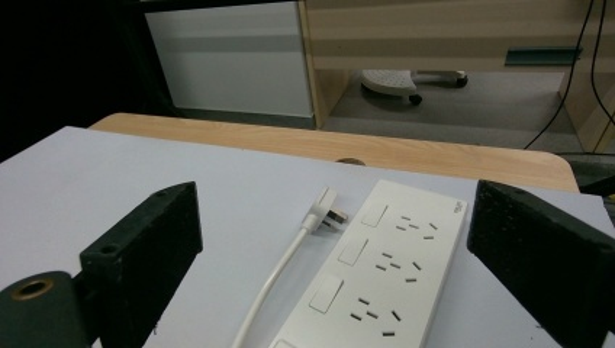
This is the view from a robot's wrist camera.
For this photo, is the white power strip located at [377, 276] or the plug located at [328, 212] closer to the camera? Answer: The white power strip
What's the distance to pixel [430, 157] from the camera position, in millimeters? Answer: 415 mm
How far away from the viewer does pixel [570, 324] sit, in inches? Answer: 2.6 in
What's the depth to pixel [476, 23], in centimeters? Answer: 116.4 cm
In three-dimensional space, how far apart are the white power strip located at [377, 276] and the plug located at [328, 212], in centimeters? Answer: 8.2 cm
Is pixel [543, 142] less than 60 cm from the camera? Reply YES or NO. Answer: NO
